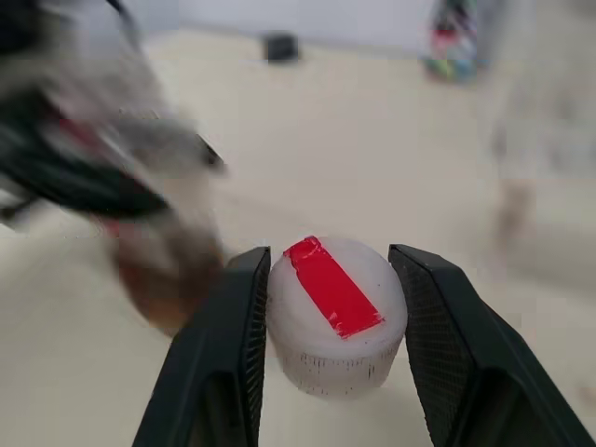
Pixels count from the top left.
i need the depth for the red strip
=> approx. 7.7 cm
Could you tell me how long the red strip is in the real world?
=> approx. 2.6 cm
